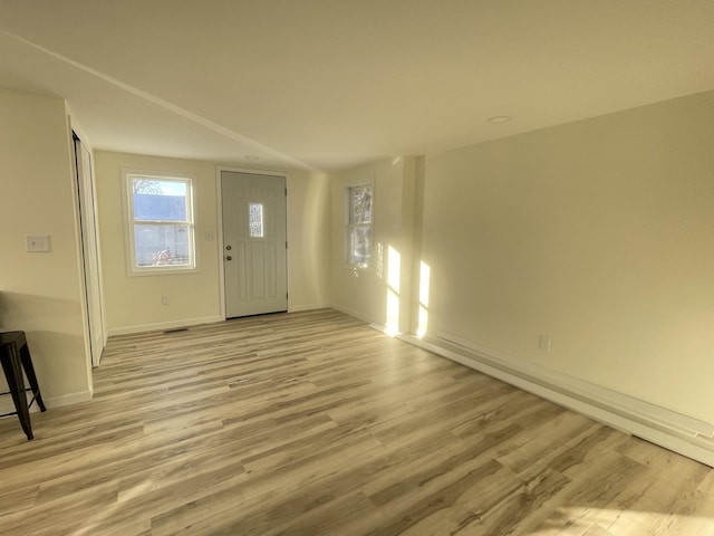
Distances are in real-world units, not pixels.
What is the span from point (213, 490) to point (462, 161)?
11.3 ft

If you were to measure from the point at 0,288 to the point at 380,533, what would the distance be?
279cm

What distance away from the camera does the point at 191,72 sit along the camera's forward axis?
1900 mm

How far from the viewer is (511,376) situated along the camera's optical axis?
2.98 metres

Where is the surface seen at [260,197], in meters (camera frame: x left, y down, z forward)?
(1.41, -1.04, 4.88)

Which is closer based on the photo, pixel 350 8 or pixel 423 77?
pixel 350 8

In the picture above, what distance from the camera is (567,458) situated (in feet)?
6.44

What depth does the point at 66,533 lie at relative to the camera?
1445 millimetres

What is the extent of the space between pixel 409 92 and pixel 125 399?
10.1ft

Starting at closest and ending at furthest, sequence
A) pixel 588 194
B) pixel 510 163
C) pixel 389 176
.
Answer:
1. pixel 588 194
2. pixel 510 163
3. pixel 389 176

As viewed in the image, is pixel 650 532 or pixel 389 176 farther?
pixel 389 176

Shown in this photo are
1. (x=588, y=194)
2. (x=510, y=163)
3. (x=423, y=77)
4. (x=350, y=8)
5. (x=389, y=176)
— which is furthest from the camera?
(x=389, y=176)

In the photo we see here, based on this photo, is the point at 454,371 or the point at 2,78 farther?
the point at 454,371

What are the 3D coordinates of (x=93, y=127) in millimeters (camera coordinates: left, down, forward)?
(2347, -1246, 2961)

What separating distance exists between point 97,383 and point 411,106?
133 inches

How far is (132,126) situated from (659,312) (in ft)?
14.3

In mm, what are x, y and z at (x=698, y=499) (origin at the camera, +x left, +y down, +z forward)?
(-1724, 1167, 1678)

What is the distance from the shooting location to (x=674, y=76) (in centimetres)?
186

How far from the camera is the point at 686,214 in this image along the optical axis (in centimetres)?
212

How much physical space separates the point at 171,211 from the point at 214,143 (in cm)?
140

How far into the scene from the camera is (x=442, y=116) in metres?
2.60

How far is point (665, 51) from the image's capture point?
1612 mm

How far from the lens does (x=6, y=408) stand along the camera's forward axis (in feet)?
7.51
